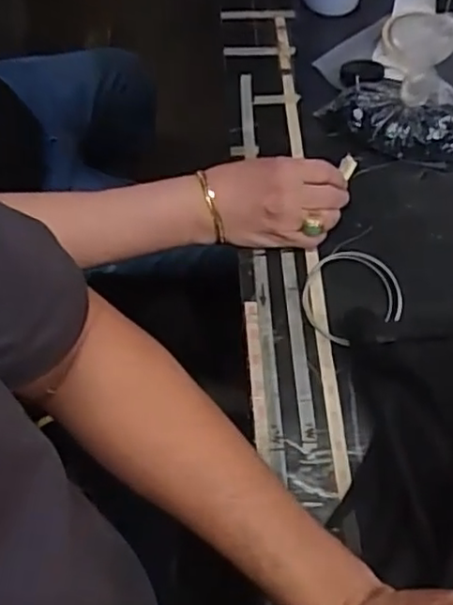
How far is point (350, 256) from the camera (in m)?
0.607
